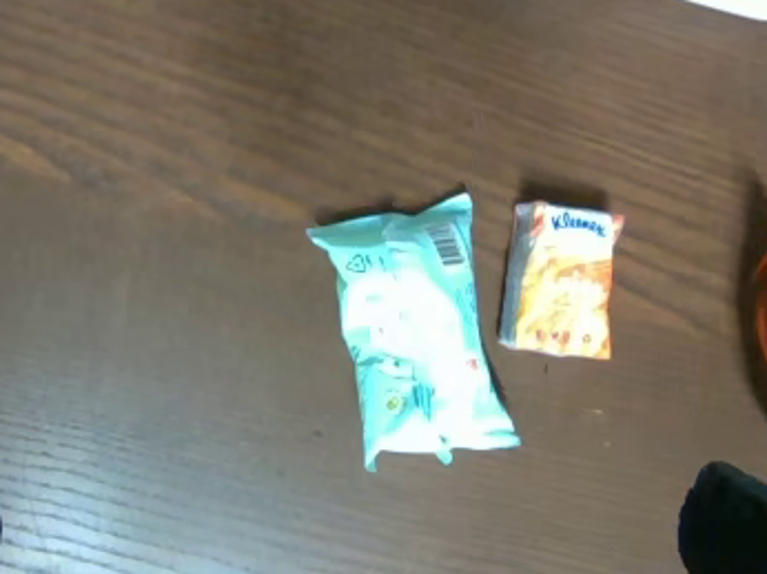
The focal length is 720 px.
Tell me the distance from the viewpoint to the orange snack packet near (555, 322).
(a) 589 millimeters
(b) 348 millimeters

(b)

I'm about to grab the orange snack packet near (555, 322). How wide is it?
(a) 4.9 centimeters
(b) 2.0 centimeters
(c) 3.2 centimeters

(a)

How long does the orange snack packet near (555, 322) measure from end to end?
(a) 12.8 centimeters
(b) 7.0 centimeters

(b)

